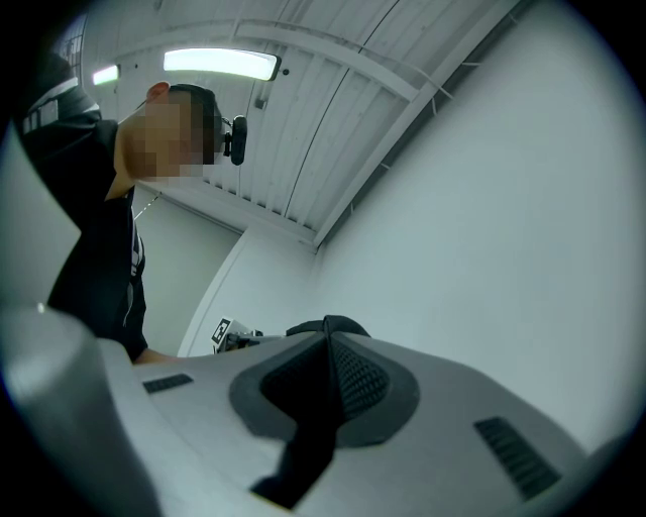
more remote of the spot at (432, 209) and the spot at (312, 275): the spot at (312, 275)
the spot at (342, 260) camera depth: 136 cm
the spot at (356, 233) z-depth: 132 cm
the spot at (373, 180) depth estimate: 143 cm
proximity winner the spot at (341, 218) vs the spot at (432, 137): the spot at (432, 137)
